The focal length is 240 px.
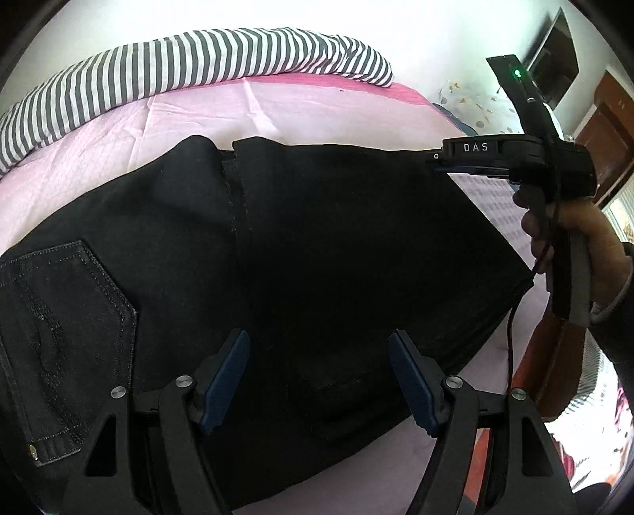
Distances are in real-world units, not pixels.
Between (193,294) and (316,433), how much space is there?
0.097m

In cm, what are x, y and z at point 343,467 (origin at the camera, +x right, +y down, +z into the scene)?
(1.4, 10.7, 9.8)

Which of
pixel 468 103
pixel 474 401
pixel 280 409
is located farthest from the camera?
pixel 468 103

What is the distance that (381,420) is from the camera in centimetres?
10.9

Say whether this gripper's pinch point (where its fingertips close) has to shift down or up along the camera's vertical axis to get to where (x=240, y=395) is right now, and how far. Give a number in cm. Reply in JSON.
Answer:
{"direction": "down", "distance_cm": 2.7}

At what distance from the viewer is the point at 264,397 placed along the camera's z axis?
0.104 metres

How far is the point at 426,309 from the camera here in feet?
0.477

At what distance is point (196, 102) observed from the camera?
0.233m

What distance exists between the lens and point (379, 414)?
0.109m

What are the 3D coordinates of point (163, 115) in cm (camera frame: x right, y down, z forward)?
(-18.7, -18.3, 20.8)

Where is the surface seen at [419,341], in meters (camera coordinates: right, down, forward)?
(0.060, 0.044, 0.131)

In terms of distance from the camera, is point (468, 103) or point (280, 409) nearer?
point (280, 409)

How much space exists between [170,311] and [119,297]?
35mm

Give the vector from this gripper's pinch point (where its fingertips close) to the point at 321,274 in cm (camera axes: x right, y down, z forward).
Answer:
(0.2, -3.0, 0.7)

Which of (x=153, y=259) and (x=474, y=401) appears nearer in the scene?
(x=474, y=401)

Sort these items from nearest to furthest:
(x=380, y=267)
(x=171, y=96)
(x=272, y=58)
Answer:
(x=380, y=267) → (x=171, y=96) → (x=272, y=58)

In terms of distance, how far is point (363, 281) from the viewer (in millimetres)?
144

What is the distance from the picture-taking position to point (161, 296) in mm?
114

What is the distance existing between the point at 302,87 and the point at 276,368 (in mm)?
394

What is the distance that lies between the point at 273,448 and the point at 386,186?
0.651 feet

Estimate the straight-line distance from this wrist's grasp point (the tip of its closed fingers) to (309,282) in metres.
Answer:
0.027

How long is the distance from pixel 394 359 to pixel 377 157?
176 millimetres

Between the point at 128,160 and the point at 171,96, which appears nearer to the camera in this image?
the point at 128,160

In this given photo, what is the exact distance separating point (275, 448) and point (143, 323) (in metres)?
0.093

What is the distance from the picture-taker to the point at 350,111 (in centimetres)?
30.0

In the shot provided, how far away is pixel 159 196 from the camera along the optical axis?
0.130 meters

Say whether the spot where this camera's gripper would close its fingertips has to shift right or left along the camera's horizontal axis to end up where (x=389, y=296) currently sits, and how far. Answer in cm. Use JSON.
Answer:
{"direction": "right", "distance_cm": 4.4}
